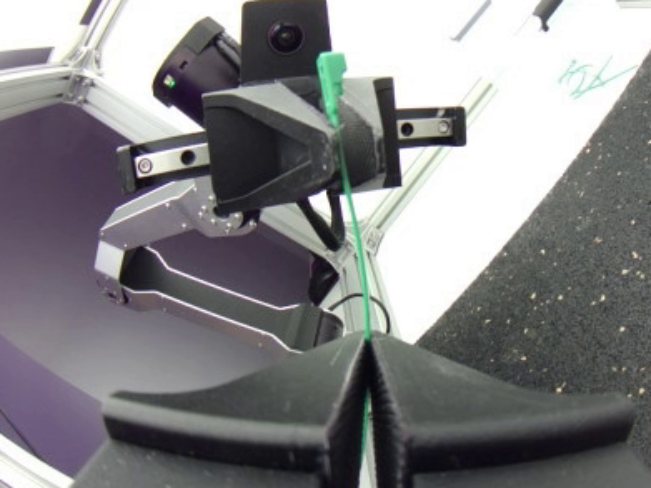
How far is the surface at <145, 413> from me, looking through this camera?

4.1 centimeters

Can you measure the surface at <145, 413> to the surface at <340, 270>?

75.8 centimeters

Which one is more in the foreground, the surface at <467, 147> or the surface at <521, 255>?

The surface at <521, 255>

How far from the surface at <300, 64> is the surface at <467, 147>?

58.0 centimeters

